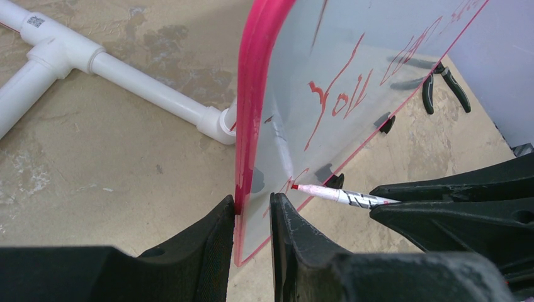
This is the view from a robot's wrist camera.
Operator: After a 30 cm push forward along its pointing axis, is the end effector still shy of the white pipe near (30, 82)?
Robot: No.
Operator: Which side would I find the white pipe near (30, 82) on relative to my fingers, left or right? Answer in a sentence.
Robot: The side of the gripper that the white pipe near (30, 82) is on is the left.
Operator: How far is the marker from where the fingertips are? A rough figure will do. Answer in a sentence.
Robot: The Euclidean distance from the gripper fingertips to the marker is 8 cm.
